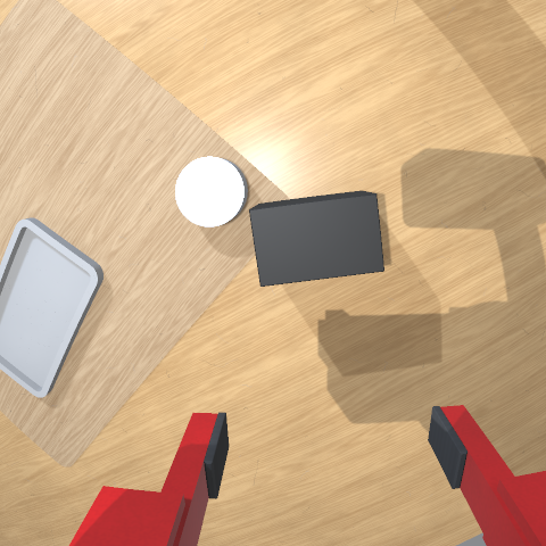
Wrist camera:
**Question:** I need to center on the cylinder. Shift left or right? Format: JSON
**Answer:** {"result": "left"}

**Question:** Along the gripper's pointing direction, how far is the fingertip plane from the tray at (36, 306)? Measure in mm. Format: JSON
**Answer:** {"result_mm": 282}

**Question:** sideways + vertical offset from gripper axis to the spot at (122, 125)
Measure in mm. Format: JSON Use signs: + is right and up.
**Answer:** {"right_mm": -164, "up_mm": 123}

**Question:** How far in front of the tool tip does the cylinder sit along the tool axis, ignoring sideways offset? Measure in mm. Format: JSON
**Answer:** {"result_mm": 255}

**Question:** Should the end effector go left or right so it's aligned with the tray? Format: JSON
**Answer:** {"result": "left"}

